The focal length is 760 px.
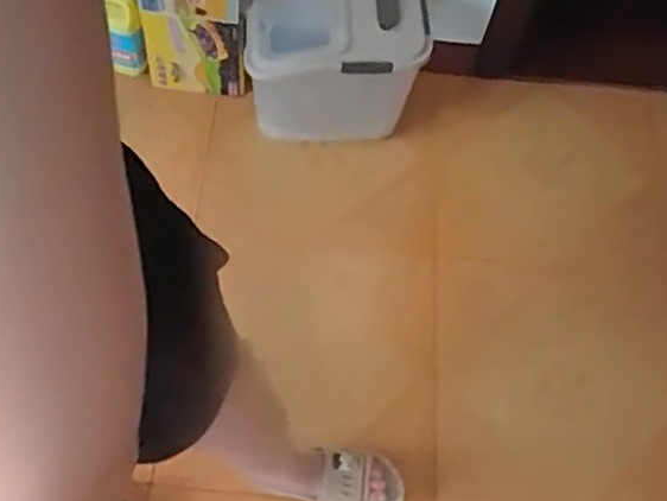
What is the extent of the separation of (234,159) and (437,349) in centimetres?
57.0

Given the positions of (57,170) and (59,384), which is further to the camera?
(59,384)

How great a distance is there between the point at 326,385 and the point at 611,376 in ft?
1.77

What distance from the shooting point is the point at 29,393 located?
11.03 inches

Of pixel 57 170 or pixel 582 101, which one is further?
pixel 582 101

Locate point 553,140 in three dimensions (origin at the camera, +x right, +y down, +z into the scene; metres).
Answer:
(0.461, -0.231, 1.622)

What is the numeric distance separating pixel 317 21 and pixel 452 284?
1.934 feet

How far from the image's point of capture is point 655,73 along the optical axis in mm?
1667

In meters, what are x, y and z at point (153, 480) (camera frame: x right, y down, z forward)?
(-0.307, 0.392, 1.291)

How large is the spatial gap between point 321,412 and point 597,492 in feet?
1.68

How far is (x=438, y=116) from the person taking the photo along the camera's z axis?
1622mm

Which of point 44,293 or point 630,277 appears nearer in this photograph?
point 44,293

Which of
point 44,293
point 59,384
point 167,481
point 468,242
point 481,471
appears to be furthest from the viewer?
point 468,242

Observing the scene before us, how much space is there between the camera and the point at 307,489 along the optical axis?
1.23 meters

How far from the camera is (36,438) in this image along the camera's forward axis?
0.30 metres

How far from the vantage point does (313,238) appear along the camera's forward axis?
1.59m

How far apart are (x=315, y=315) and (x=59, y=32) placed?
138.0 centimetres

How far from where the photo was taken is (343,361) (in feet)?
4.97

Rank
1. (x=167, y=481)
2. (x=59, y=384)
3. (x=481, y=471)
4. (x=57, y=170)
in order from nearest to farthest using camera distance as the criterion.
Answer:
1. (x=57, y=170)
2. (x=59, y=384)
3. (x=167, y=481)
4. (x=481, y=471)

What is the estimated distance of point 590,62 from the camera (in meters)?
1.69

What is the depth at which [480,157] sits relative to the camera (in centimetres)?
160.8

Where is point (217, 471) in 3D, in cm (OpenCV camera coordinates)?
(-19.9, 38.0, 130.7)

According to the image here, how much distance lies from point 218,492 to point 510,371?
1.993ft
